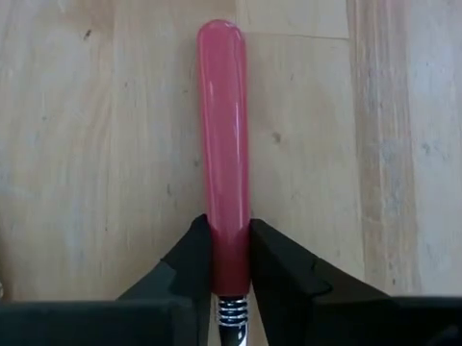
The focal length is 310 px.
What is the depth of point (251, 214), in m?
0.109
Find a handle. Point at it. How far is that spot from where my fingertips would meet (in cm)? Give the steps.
Where the fingertips would meet: at (227, 230), depth ≈ 11.0 cm
Handle: at (223, 144), depth ≈ 9.9 cm
Ahead = object depth - fingertip depth = 9.9 - 11.0 = -1.1 cm
Right of the fingertips ≈ -0.2 cm
Down from the fingertips ≈ -2.9 cm
Distance = √(ahead² + right² + down²) = √((-1.1)² + (-0.2)² + (-2.9)²) = 3.1 cm
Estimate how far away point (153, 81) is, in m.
0.109
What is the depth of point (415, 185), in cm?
11.7
